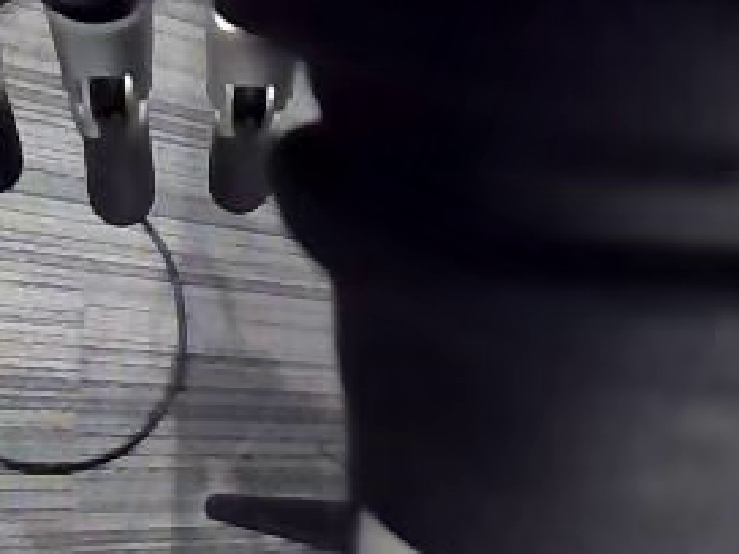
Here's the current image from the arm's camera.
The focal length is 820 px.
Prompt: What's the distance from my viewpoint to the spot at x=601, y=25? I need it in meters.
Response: 0.049

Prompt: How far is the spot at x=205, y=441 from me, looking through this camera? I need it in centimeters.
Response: 68.9

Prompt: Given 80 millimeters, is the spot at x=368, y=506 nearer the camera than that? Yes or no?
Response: yes

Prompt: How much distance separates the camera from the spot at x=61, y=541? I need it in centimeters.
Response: 60.8

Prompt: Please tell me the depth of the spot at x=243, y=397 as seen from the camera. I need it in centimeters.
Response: 71.6

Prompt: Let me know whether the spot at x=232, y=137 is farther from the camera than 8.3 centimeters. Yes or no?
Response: yes

